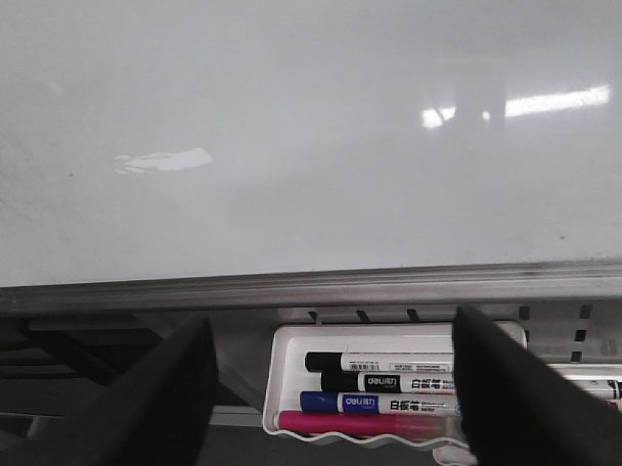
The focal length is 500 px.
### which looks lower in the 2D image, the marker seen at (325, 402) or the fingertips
the marker seen at (325, 402)

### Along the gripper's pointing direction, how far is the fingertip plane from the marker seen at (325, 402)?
22.0 cm

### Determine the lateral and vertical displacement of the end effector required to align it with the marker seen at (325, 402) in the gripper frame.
left by 0.2 cm, down by 21.1 cm

